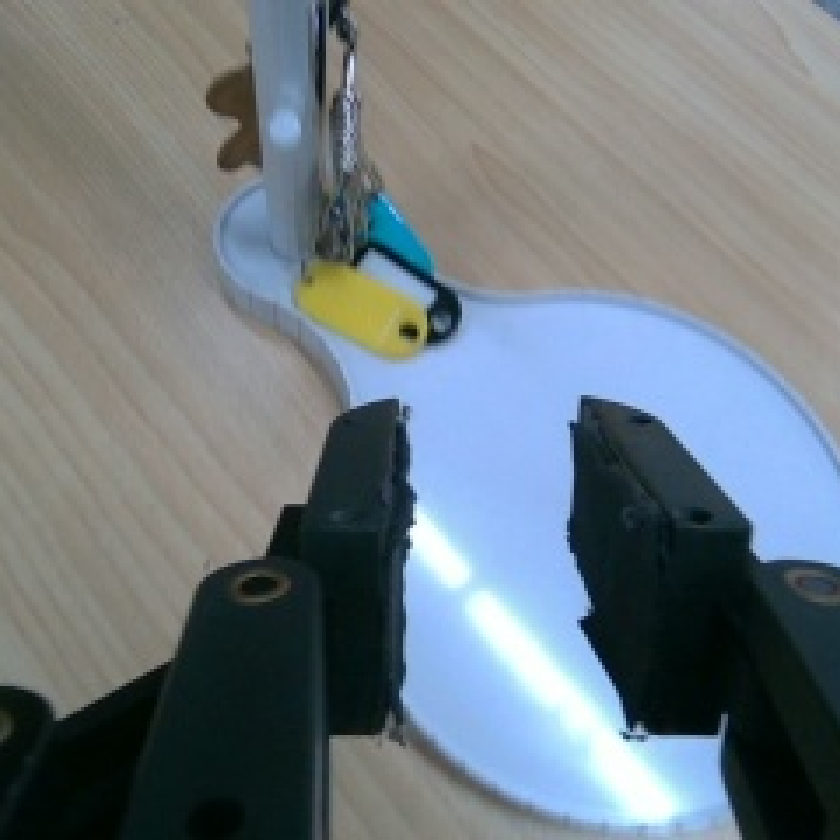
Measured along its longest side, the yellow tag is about 4.6 centimetres.
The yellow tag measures 2.3 centimetres across.
